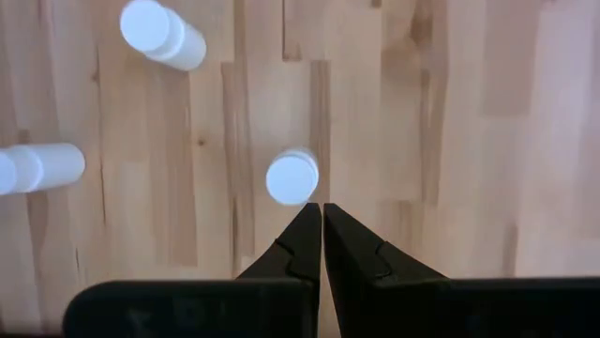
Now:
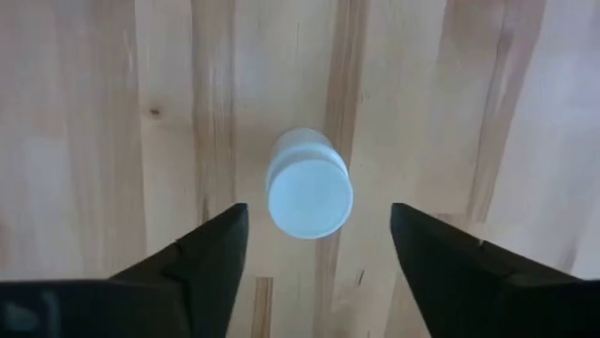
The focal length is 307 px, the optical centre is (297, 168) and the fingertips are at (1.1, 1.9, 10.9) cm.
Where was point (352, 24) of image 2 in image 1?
[321, 78]
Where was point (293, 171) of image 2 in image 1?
[278, 165]
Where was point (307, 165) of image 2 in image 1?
[286, 160]
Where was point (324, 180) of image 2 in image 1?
[298, 170]
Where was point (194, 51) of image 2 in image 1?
[224, 103]
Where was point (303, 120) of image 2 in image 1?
[295, 140]
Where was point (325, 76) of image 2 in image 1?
[307, 111]
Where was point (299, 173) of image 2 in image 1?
[282, 166]
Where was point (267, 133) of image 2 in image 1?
[272, 151]
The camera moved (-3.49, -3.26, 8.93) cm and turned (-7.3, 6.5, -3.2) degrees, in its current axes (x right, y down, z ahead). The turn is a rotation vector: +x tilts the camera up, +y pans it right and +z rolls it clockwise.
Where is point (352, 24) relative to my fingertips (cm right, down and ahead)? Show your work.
Same point in image 1: (321, 78)
Lens distortion: small
With the camera's turn undone = (321, 78) rotated by (7.3, -6.5, 3.2) degrees = (293, 35)
Disparity in x = 293 - 352 = -59 px
Pixels from centre = 293 - 297 = -4 px
Depth = (focal length · move right - pixels from centre · move ahead) / disparity = (307 · (-3.49) - (-4) · 8.93) / (-59) = (-1071.43 - (-35.72)) / (-59) = -1035.71 / (-59) = 17.6 cm
Right of the camera = (x - centre x) · depth / focal length = (352 - 297) · 17.6 / 307 = 3.2 cm
Down from the camera = (y - centre y) · depth / focal length = (24 - 168) · 17.6 / 307 = -8.3 cm
From the fingertips = (right, down, depth) - fingertips = (3.2, -8.3, 17.6) - (1.1, 1.9, 10.9) = (2.1, -10.2, 6.7) cm
Between the fingers? no
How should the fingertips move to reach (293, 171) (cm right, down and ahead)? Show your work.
Same point in image 1: (278, 165)
Lens distortion: small
With the camera's turn undone = (278, 165) rotated by (7.3, -6.5, 3.2) degrees = (244, 123)
Disparity in x = 244 - 293 = -49 px
Pixels from centre = 244 - 297 = -53 px
Depth = (focal length · move right - pixels from centre · move ahead) / disparity = (307 · (-3.49) - (-53) · 8.93) / (-49) = (-1071.43 - (-473.29)) / (-49) = -598.14 / (-49) = 12.2 cm
Right of the camera = (x - centre x) · depth / focal length = (293 - 297) · 12.2 / 307 = -0.2 cm
Down from the camera = (y - centre y) · depth / focal length = (171 - 168) · 12.2 / 307 = 0.1 cm
From the fingertips = (right, down, depth) - fingertips = (-0.2, 0.1, 12.2) - (1.1, 1.9, 10.9) = (-1.3, -1.8, 1.3) cm
Between the fingers? no
